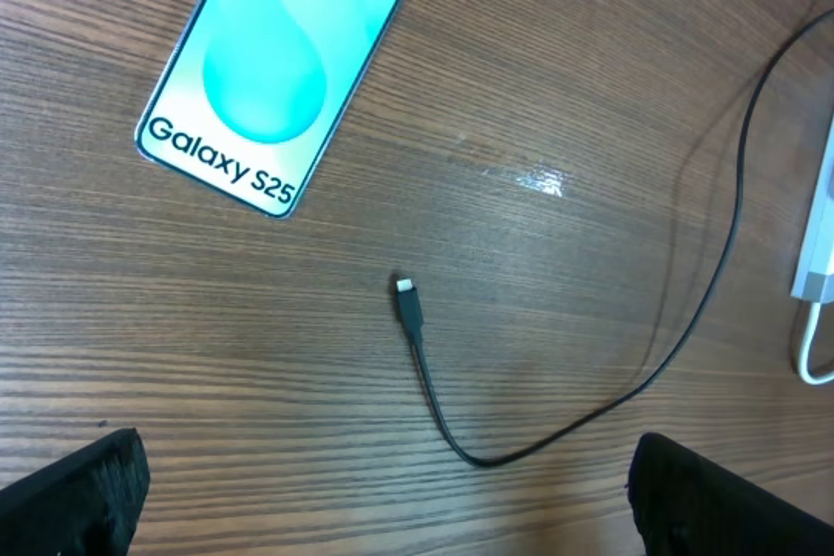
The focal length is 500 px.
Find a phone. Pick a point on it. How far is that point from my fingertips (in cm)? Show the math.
Where the fingertips would meet: at (391, 456), depth: about 9.5 cm
Phone: at (269, 59), depth: about 20.7 cm
Ahead = object depth - fingertip depth = 20.7 - 9.5 = 11.2 cm
Right of the fingertips: about -5.2 cm
Down from the fingertips: about -12.5 cm
Straight-line distance = sqrt(ahead^2 + right^2 + down^2) = sqrt(11.2^2 + (-5.2)^2 + (-12.5)^2) = 17.6 cm
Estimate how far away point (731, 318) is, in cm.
44.2
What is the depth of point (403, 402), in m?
0.303
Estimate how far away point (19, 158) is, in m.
0.186
